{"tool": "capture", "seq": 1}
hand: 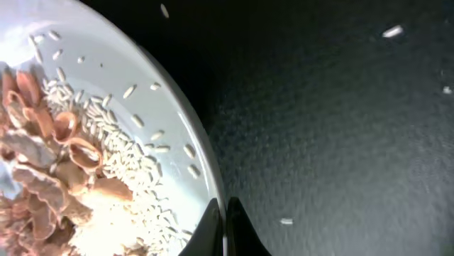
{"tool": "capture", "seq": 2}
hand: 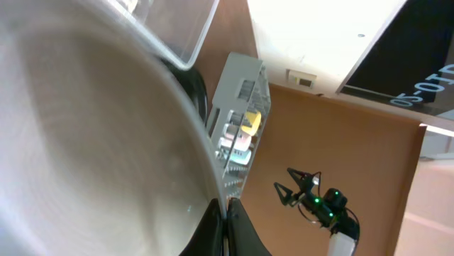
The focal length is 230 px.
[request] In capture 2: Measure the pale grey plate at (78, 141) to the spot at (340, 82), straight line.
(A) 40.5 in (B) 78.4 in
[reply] (A) 40.5 in
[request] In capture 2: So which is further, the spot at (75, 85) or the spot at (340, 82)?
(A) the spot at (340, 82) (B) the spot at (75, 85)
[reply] (A) the spot at (340, 82)
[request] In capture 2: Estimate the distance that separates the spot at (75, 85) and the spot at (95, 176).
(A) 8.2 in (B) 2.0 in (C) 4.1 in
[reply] (B) 2.0 in
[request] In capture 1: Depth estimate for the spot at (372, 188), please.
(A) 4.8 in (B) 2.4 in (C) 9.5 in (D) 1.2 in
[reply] (A) 4.8 in
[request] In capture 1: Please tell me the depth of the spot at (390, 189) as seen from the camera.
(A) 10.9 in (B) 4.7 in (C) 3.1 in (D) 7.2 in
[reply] (B) 4.7 in
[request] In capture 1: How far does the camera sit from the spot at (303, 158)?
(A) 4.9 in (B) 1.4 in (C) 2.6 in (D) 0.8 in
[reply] (A) 4.9 in
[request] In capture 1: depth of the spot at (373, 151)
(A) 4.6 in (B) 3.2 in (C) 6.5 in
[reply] (A) 4.6 in
